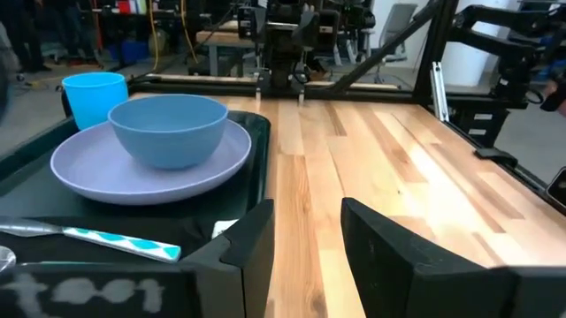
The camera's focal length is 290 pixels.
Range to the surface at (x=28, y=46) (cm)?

359.2cm

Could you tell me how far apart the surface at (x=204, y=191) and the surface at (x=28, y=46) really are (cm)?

477.9cm

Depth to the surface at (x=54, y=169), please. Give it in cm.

32.3cm

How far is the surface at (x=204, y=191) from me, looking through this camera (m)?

0.330m

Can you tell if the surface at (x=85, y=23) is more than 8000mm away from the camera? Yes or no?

no

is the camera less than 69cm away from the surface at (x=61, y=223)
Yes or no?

yes

